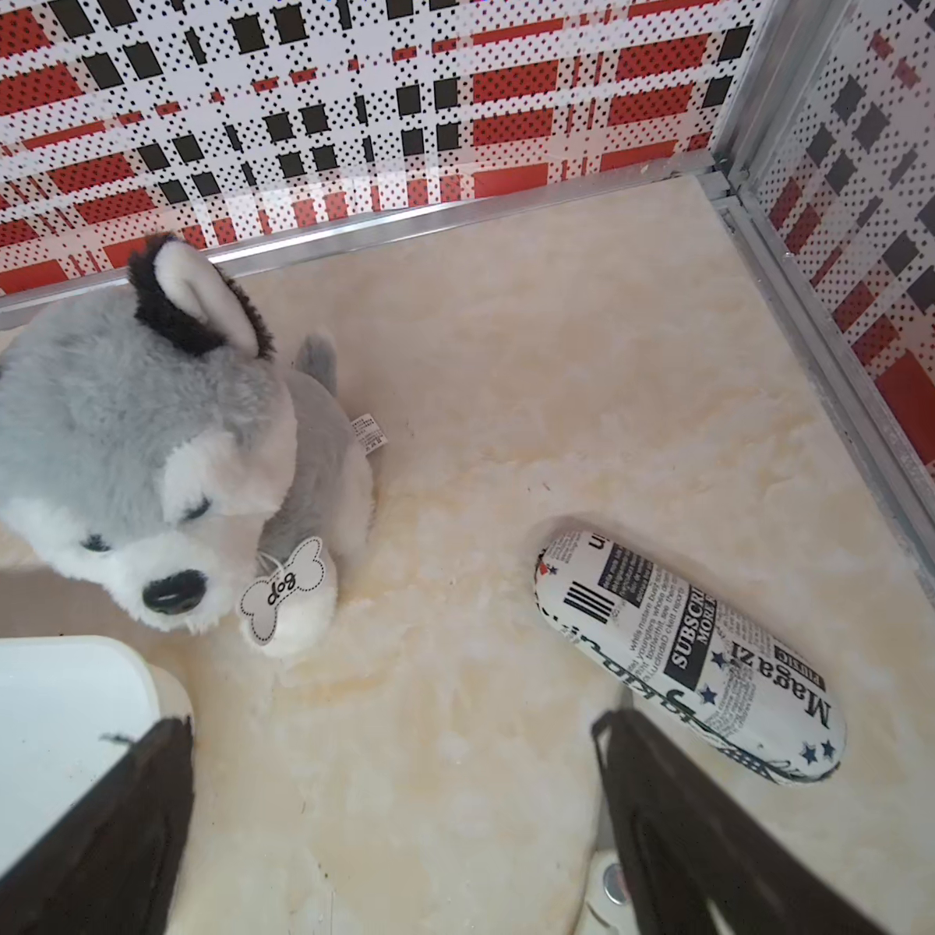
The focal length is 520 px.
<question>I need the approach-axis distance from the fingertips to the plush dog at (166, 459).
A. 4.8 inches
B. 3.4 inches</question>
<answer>B. 3.4 inches</answer>
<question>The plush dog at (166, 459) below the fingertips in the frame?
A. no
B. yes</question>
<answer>A. no</answer>
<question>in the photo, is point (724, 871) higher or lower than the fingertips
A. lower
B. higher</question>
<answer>A. lower</answer>
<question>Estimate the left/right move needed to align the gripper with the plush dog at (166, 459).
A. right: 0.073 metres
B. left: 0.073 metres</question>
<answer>B. left: 0.073 metres</answer>
